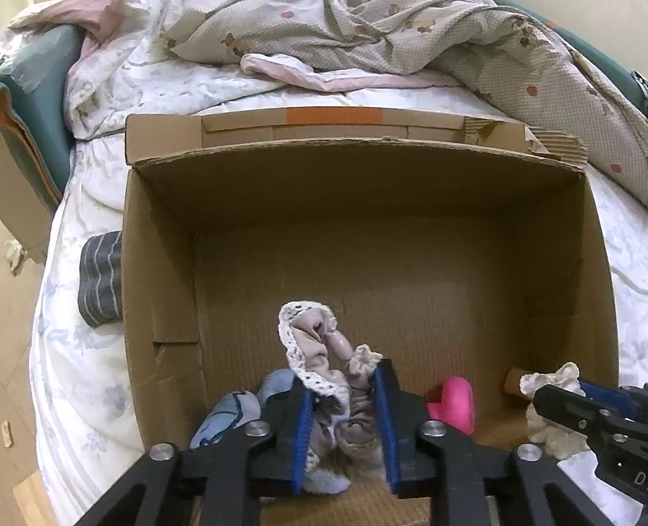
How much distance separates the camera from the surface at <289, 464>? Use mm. 67 mm
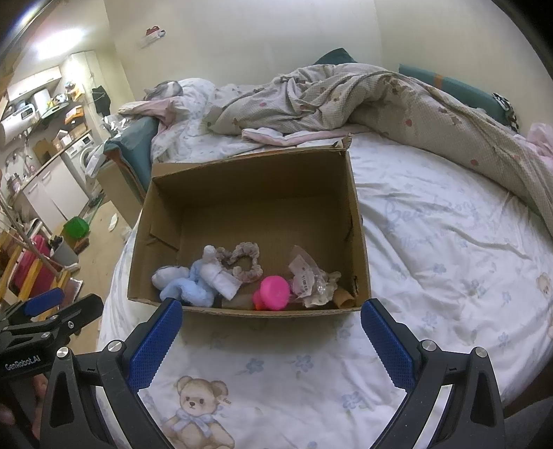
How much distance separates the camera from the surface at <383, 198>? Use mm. 377 mm
